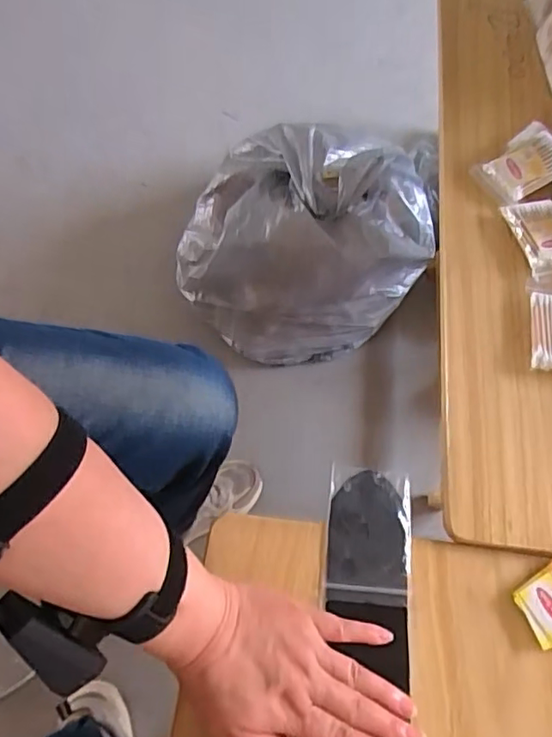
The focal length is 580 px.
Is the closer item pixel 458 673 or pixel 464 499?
pixel 458 673

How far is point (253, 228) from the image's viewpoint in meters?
0.911

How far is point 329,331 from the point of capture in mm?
1037

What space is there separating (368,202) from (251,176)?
8.77 inches

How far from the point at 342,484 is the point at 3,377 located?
301 millimetres

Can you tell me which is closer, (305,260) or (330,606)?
(330,606)

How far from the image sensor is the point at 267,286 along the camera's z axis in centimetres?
95.3

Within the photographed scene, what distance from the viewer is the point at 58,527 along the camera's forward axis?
0.901ft

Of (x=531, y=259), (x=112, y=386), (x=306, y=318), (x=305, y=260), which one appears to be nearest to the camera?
(x=112, y=386)

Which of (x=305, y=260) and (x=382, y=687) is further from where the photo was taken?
(x=305, y=260)

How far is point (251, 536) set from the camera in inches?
18.05

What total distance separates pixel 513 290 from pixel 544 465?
171 mm

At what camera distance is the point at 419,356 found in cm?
105.2

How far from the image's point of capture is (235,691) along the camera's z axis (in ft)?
1.237

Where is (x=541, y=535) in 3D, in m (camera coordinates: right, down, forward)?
(0.206, 0.129, 0.452)

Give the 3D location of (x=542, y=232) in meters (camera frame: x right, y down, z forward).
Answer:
(0.265, -0.136, 0.558)

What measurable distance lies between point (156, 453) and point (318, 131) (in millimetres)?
765

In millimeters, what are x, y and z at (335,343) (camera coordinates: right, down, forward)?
(110, -49, 1062)

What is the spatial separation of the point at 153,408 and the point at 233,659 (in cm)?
20.4

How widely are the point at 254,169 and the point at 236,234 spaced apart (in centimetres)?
22.0

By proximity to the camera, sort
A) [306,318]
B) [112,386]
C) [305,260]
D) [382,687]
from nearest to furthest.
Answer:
[382,687] < [112,386] < [305,260] < [306,318]

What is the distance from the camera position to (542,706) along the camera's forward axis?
412 mm

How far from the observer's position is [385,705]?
402mm
